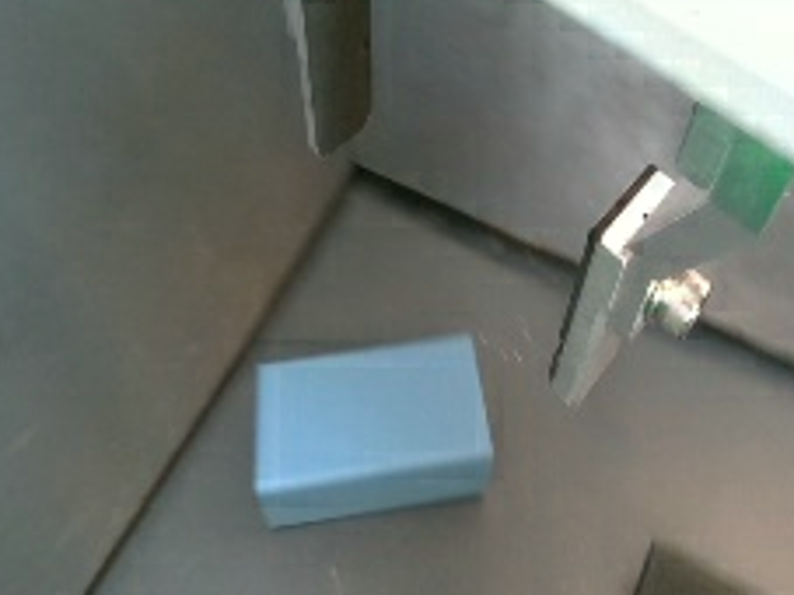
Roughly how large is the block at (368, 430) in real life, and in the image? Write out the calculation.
Actual size ~ 9.9 cm
Edges: (256, 448), (484, 412)
Apparent size = sqrt((484 - 256)**2 + (448 - 412)**2) = 231 px
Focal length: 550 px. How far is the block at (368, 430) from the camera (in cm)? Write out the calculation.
Depth = focal length * actual size / apparent size = 550 * 9.9 / 231 = 23.6 cm
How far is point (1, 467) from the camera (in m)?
0.212
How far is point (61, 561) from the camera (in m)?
0.224
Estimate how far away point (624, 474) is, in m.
0.264
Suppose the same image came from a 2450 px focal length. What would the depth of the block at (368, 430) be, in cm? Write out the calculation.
Depth = focal length * actual size / apparent size = 2450 * 9.9 / 231 = 105.0 cm
